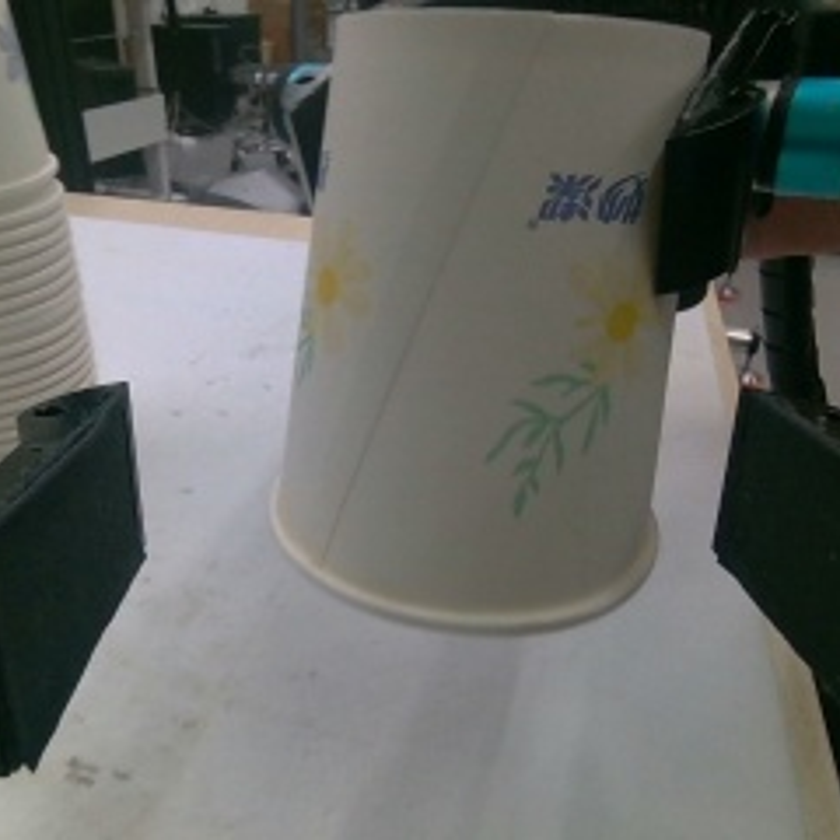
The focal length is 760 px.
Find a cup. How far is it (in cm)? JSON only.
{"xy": [467, 488], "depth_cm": 10.7}
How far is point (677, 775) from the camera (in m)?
0.18
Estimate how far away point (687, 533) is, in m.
0.26
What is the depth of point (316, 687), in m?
0.20
